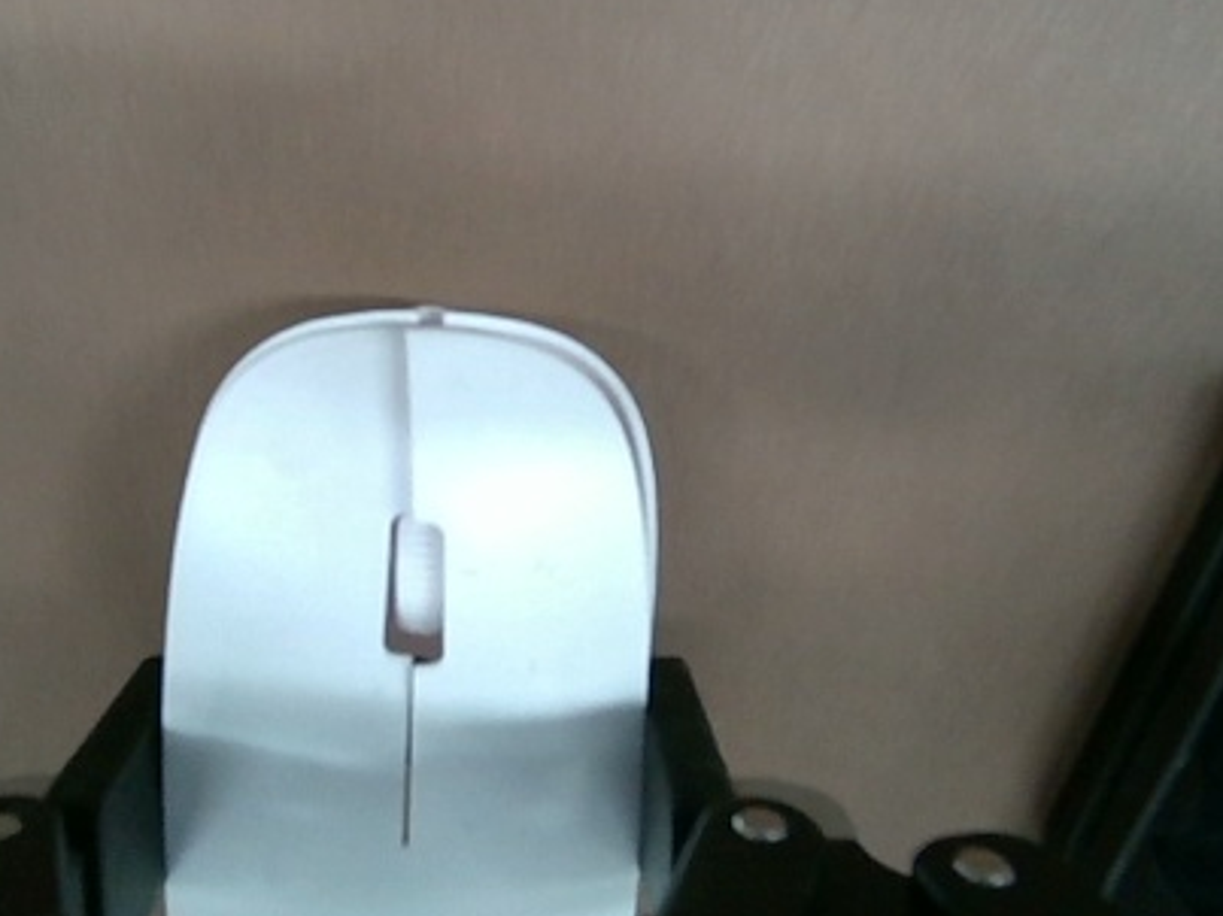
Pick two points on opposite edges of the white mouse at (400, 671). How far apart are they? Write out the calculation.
Physical span ≈ 5.7 cm
Opposite edges: (165, 671), (644, 671)
Span in the image = 644 - 165 = 479 px
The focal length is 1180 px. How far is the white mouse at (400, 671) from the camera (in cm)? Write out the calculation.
Distance from the camera = focal length · physical span / span in the image = 1180 · 5.7 / 479 = 14.0 cm
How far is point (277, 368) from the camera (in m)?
0.142
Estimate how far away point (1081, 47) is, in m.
0.147
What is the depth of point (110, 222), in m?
0.147
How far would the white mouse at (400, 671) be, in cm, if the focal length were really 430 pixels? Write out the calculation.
Distance from the camera = focal length · physical span / span in the image = 430 · 5.7 / 479 = 5.1 cm
